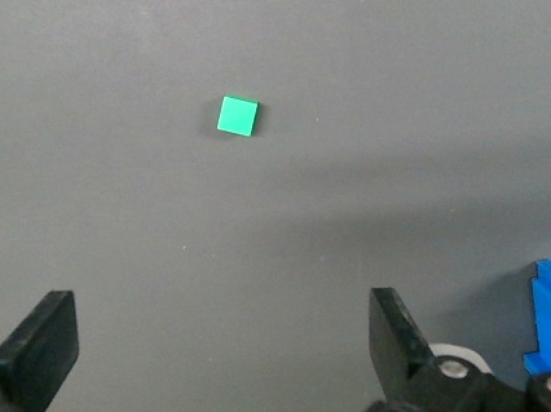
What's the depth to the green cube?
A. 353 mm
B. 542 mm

B

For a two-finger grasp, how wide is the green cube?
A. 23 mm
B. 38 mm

B

